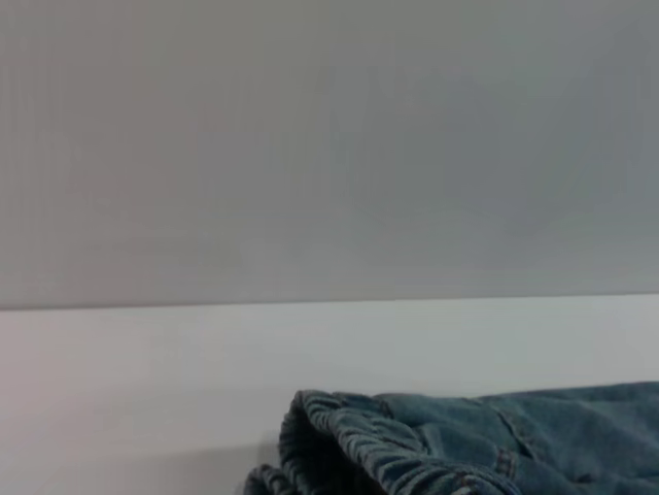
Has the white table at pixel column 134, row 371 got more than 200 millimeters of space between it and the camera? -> yes
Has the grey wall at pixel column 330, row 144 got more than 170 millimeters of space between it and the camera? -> yes
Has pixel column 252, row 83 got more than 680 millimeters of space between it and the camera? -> no
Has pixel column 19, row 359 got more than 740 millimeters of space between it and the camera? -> no
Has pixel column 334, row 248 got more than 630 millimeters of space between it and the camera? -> no
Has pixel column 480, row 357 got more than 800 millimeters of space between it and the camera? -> no
